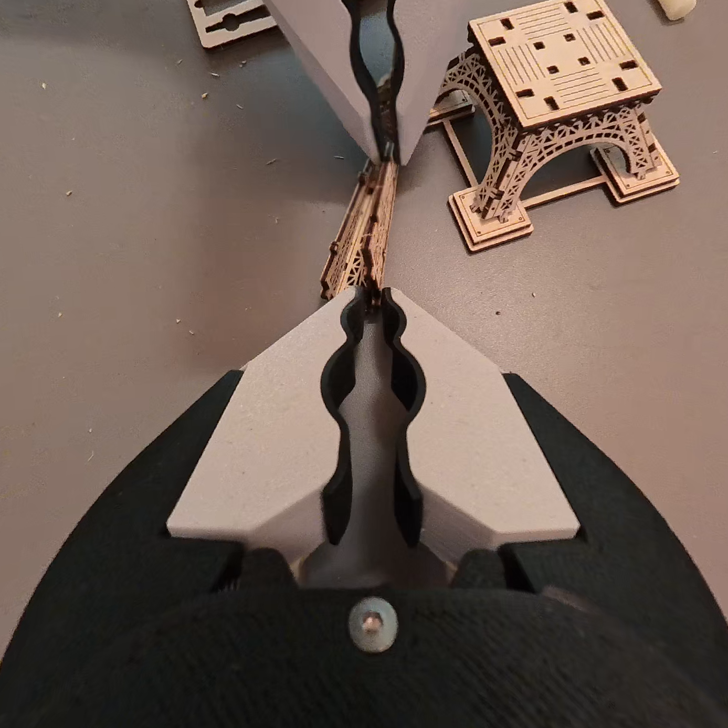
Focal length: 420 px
camera range to the surface at (301, 437) ... 8.0 centimetres
the surface at (589, 223) distance from the surface at (296, 430) ... 14.0 centimetres
the surface at (264, 373) camera distance ... 9.5 centimetres
the surface at (160, 190) depth estimate ... 17.5 centimetres
